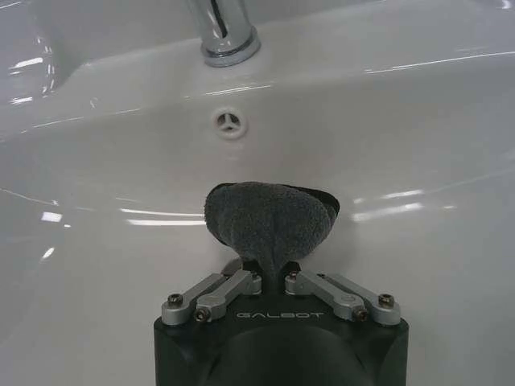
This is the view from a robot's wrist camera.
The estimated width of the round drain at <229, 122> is 1.0 inches.
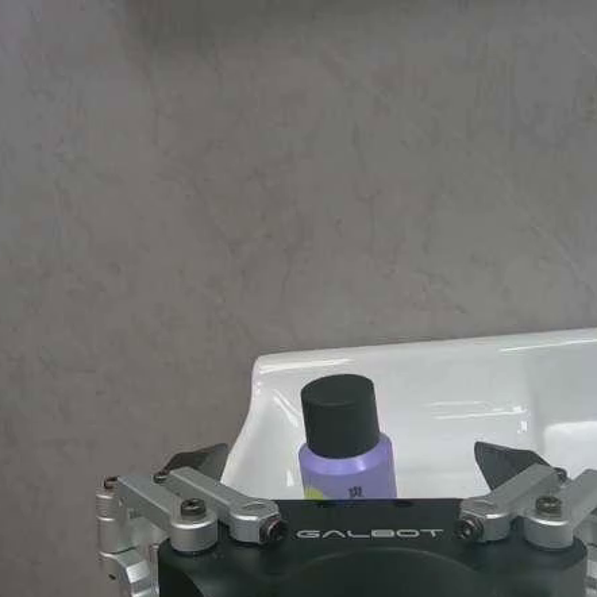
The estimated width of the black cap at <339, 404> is 1.2 inches.
